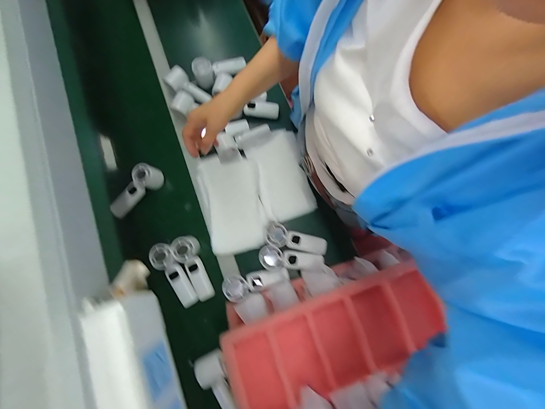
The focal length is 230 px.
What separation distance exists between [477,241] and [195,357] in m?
0.590

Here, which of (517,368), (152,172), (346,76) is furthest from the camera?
(152,172)

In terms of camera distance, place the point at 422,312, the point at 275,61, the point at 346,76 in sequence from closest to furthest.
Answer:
1. the point at 346,76
2. the point at 275,61
3. the point at 422,312

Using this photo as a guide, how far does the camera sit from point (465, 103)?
0.163 meters

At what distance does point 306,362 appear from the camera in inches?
17.40

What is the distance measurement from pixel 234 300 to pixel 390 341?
325 millimetres

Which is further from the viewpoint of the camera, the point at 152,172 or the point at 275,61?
the point at 152,172

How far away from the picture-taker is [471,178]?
0.167 meters

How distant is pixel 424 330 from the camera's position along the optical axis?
45.1 cm

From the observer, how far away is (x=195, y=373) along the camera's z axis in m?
0.518

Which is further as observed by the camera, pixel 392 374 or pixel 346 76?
pixel 392 374

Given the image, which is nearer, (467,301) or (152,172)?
(467,301)

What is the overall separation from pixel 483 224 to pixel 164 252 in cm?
57.8

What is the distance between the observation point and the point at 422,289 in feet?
1.539

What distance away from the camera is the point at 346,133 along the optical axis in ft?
1.002

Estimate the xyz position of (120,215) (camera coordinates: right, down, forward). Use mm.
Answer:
(-401, 30, 616)

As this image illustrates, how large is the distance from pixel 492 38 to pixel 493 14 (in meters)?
0.013

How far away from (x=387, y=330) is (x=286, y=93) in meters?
0.657

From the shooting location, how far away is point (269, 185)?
62.9cm

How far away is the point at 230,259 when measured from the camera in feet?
1.921

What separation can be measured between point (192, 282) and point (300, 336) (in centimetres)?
27.9

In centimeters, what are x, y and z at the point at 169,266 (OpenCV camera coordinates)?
(-24.9, 14.8, 56.2)

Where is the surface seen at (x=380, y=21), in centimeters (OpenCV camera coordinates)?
(9.1, -15.4, 19.8)
